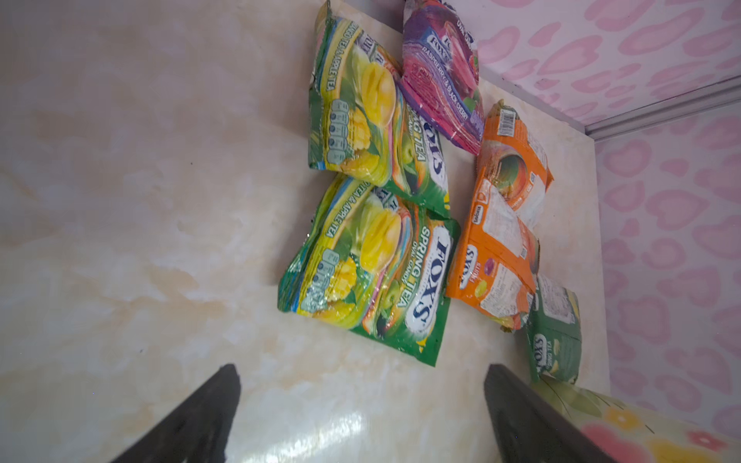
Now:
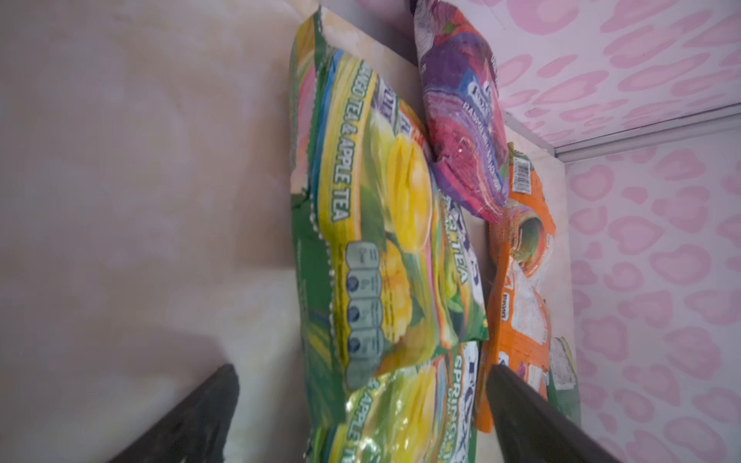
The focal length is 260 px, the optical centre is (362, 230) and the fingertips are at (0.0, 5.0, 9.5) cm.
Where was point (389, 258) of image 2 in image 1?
[356, 115]
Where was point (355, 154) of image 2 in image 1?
[341, 63]
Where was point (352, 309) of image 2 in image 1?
[332, 126]
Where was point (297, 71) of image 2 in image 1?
[317, 30]
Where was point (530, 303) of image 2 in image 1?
[506, 220]
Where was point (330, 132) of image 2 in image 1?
[329, 54]
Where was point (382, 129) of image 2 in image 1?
[361, 56]
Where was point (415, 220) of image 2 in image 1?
[380, 109]
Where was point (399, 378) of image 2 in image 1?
[370, 203]
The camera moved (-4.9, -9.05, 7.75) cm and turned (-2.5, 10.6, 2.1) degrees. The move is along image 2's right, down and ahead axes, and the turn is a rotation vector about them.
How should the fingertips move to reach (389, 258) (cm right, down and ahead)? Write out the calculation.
In image 1: (356, 115)
Lens distortion: small, but non-square pixels can throw off triangulation
Estimated depth ≈ 9.4 cm
Right of the camera = (x - centre x) * depth / focal length = (389 - 362) * 9.4 / 260 = 1.0 cm
Down from the camera = (y - centre y) * depth / focal length = (258 - 230) * 9.4 / 260 = 1.0 cm
From the fingertips = (right, down, depth) - fingertips = (1.0, 1.0, 9.4) - (0.0, 5.0, 9.5) = (1.0, -4.0, -0.1) cm
Is that point where the fingertips would close? no
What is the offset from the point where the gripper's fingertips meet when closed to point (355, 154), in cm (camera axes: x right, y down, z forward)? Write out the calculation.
In image 1: (341, 63)
Lens distortion: small, but non-square pixels can throw off triangulation
Estimated depth ≈ 9.4 cm
Right of the camera ≈ -0.2 cm
Down from the camera ≈ -2.6 cm
From the fingertips = (right, down, depth) - fingertips = (-0.2, -2.6, 9.4) - (0.0, 5.0, 9.5) = (-0.2, -7.6, -0.1) cm
Is that point where the fingertips would close? no
